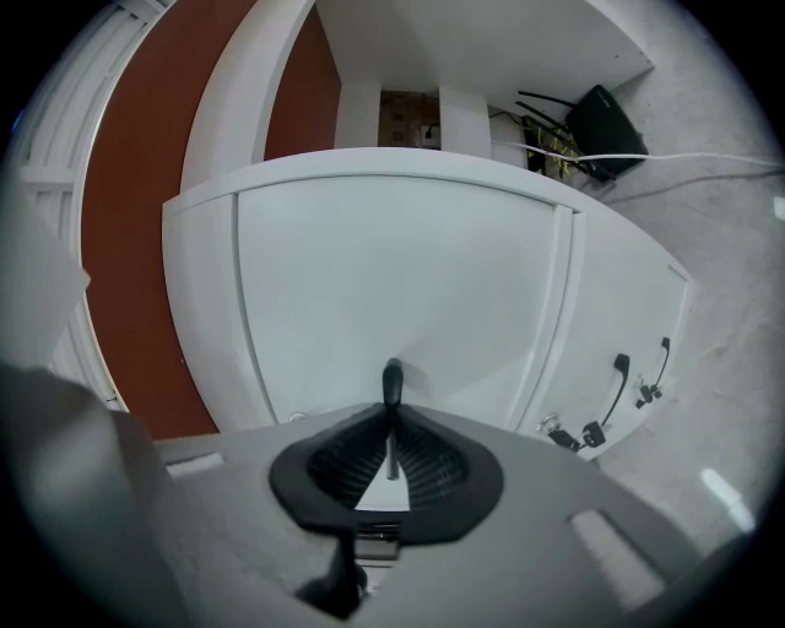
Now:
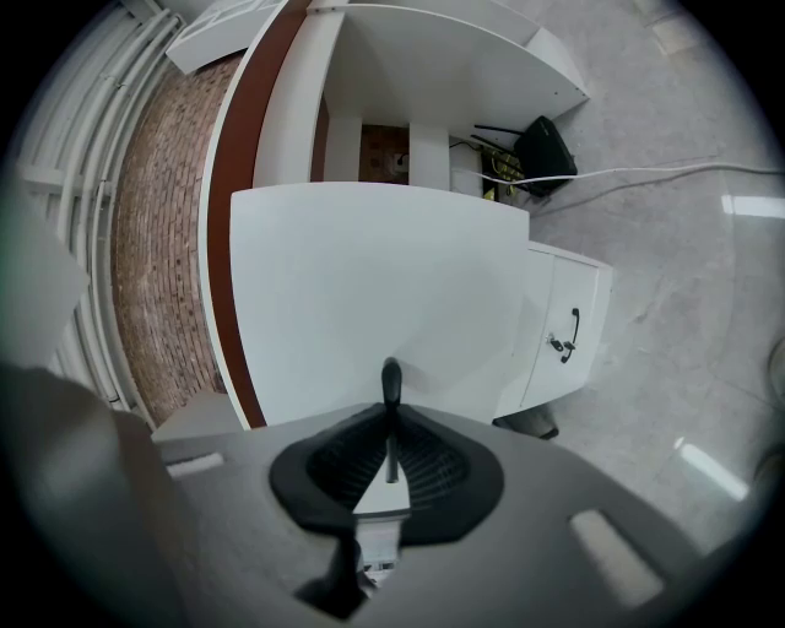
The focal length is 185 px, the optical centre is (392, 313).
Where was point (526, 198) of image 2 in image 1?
[584, 181]
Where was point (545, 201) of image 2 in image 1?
[608, 187]
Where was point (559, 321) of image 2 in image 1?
[651, 357]
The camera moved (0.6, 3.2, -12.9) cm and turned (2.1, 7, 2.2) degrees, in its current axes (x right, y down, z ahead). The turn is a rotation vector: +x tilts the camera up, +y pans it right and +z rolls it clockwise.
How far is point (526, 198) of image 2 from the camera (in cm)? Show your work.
Same point in image 1: (584, 181)
Lens distortion: too large to triangulate
Estimated depth: about 53.4 cm
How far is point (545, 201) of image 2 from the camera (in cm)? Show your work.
Same point in image 1: (608, 187)
Lens distortion: too large to triangulate
Estimated depth: about 45.6 cm
